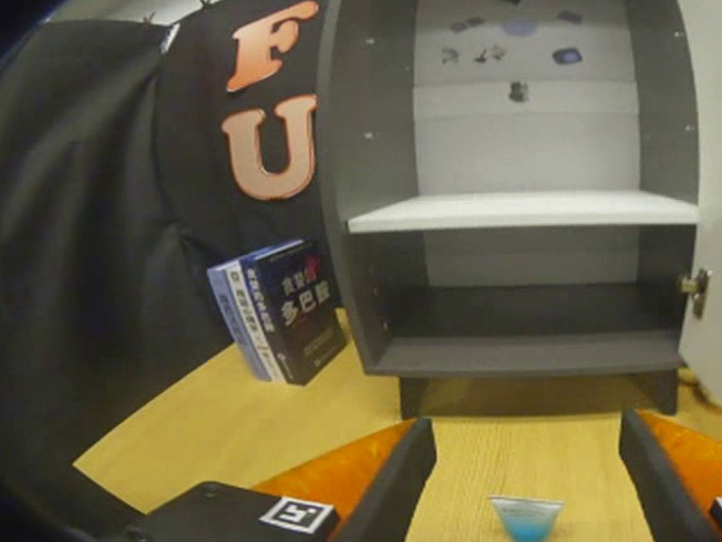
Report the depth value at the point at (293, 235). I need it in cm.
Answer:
108 cm
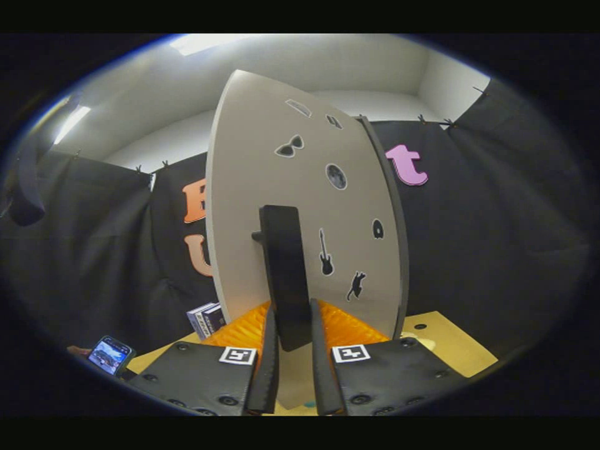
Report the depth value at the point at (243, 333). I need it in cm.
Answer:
9 cm
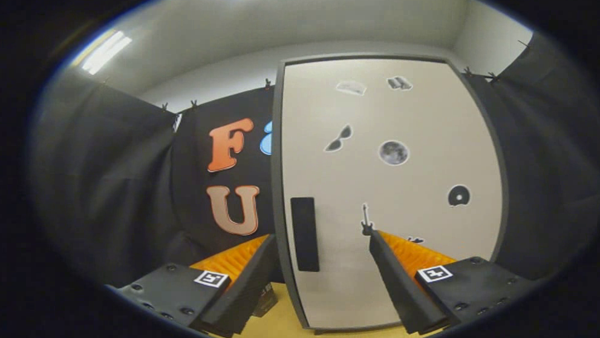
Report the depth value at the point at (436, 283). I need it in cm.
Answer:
6 cm
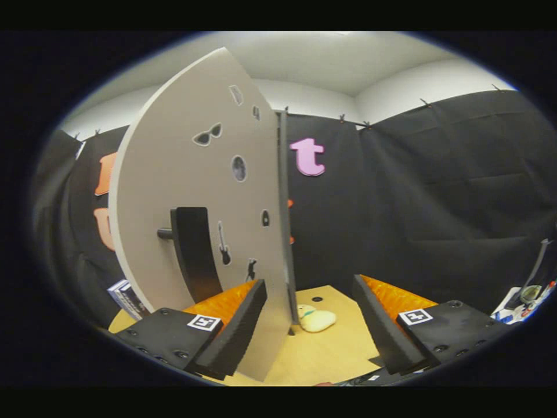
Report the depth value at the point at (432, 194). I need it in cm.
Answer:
77 cm
